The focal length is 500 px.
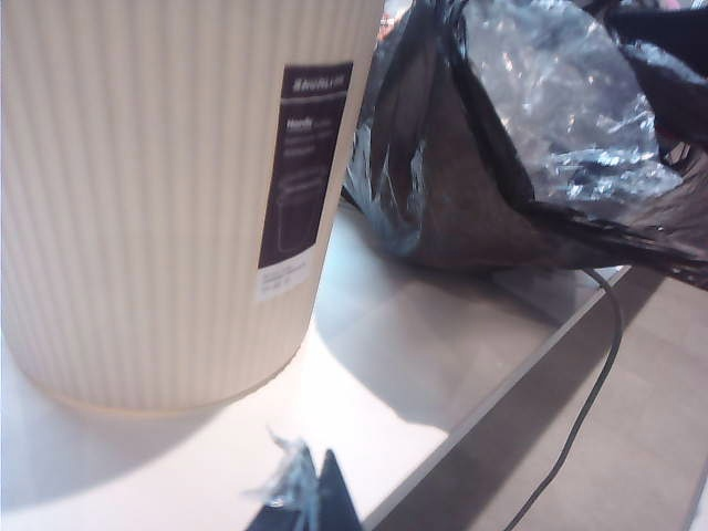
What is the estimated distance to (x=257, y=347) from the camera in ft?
0.94

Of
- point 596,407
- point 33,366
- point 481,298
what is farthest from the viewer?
point 596,407

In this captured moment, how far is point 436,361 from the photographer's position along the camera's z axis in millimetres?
358

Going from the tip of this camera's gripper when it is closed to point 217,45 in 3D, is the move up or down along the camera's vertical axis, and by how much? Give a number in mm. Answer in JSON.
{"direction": "up", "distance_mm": 114}

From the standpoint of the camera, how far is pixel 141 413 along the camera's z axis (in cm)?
27.8

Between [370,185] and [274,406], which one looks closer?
[274,406]

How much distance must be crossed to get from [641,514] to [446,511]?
1.629ft

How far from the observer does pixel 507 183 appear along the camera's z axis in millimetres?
277

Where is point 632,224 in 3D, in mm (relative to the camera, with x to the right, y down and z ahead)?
(139, -22, 260)

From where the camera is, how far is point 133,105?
0.18 m

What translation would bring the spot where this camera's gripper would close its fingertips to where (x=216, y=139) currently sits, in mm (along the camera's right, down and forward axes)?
(-48, -87, 101)

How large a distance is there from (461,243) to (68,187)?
0.24 meters

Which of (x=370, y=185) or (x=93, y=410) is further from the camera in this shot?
(x=370, y=185)

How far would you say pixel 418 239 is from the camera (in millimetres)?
384

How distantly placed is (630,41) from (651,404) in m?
1.52

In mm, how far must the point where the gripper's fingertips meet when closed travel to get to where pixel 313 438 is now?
199

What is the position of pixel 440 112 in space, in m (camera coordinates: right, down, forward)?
(0.046, -0.092, 0.298)

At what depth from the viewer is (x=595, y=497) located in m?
1.25

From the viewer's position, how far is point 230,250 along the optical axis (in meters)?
0.23

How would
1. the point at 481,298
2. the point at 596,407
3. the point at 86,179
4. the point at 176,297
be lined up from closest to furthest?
1. the point at 86,179
2. the point at 176,297
3. the point at 481,298
4. the point at 596,407

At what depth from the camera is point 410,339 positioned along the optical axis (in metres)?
0.37

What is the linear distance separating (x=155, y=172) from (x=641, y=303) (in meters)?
2.27

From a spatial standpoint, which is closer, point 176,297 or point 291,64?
point 291,64

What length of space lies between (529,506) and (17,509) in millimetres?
1178

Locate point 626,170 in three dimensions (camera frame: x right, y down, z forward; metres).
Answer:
(0.144, -0.053, 0.276)

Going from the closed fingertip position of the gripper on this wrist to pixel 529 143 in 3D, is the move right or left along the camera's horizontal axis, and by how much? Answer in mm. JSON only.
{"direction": "right", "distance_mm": 99}

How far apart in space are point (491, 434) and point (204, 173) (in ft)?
4.37
